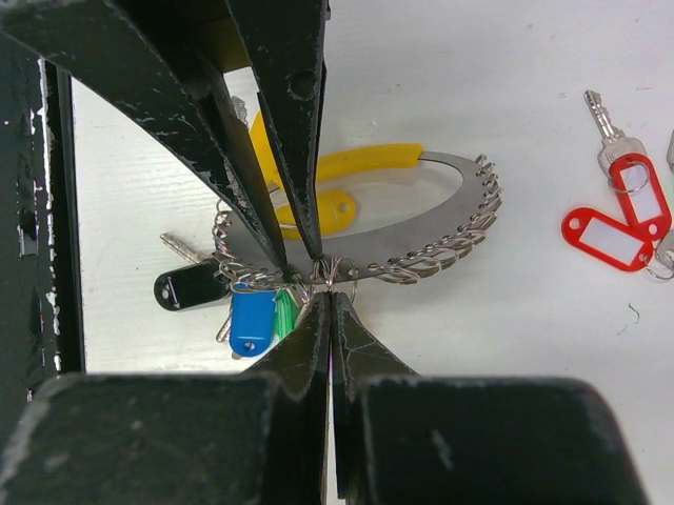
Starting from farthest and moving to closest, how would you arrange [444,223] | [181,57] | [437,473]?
1. [444,223]
2. [181,57]
3. [437,473]

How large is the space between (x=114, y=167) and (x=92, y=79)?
16.8 cm

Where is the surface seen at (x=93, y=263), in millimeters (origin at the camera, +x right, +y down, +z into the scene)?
(-140, 6, 234)

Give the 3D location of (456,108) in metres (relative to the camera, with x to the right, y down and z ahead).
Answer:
(0.066, -0.080, 0.226)

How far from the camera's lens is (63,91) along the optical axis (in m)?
0.239

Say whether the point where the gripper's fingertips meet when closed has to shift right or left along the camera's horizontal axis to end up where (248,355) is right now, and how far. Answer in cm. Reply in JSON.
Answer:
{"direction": "left", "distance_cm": 4.6}

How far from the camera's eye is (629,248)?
0.216 m

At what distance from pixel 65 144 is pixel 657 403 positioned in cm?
35.8

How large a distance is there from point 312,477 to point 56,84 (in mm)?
272

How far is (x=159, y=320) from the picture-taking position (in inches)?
9.07

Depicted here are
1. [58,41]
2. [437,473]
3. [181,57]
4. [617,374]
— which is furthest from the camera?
[617,374]

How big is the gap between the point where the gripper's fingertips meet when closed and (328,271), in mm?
15

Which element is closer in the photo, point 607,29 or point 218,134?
point 218,134

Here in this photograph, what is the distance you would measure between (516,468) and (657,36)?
28.5 cm

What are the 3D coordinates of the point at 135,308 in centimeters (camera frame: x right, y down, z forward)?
(-11.4, 3.1, 23.1)

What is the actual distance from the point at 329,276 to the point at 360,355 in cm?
7.2

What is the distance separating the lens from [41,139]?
0.237 metres

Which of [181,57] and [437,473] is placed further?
[181,57]

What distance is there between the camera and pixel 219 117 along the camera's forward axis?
117mm

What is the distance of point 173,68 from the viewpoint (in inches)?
3.59

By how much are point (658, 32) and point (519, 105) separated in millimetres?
85

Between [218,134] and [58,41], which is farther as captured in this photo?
[218,134]

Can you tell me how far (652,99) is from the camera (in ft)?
0.726

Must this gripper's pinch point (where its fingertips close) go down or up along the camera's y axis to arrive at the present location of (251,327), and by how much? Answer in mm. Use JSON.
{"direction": "down", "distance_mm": 22}

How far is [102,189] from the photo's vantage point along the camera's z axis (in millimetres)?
235

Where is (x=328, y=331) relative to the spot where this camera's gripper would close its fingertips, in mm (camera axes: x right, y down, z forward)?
(0, 3, -45)

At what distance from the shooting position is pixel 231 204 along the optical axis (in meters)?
0.135
